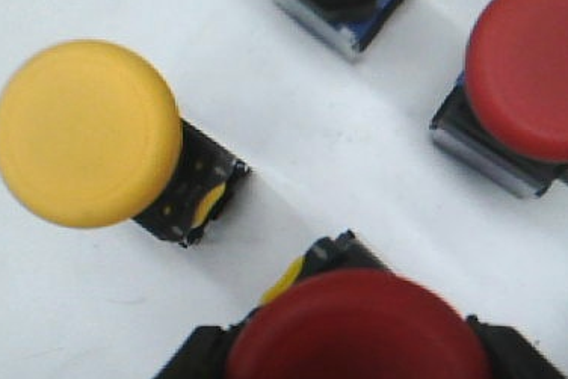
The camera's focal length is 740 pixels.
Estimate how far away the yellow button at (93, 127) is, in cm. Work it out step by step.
True span ≈ 3.8 cm
Edge pixels: (20, 200), (153, 68)
Apparent span = √((153 - 20)² + (200 - 68)²) = 187 px
Distance from the camera = focal length × true span / apparent span = 740 × 3.8 / 187 = 15.0 cm
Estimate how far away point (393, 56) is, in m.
0.223
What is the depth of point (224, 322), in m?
0.220
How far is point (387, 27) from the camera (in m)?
0.224
